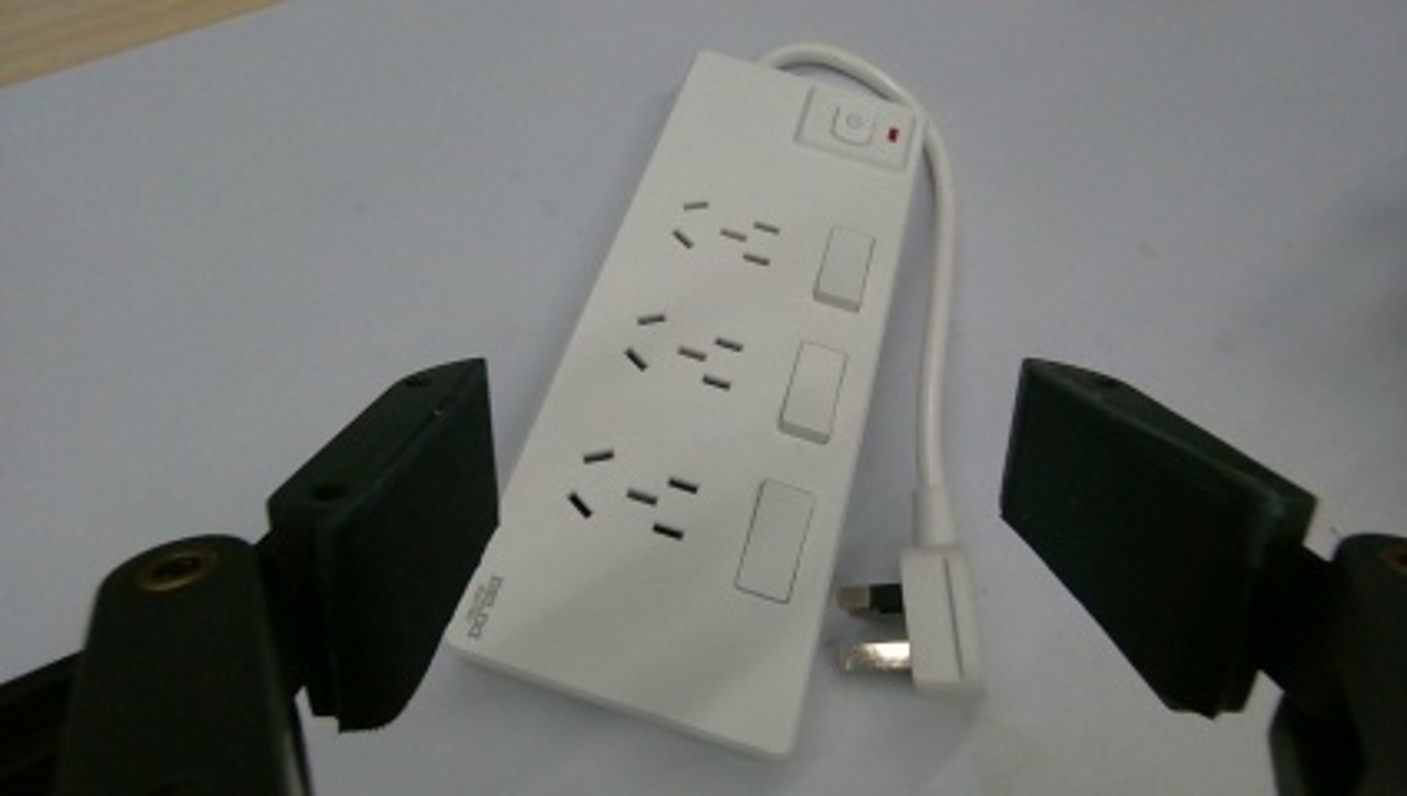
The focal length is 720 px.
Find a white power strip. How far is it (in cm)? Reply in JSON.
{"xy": [705, 399], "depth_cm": 19.5}
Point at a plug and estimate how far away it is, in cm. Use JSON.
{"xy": [920, 625], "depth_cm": 16.7}
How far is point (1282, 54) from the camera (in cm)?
31.9
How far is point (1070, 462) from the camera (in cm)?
9.2
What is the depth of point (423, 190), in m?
0.250
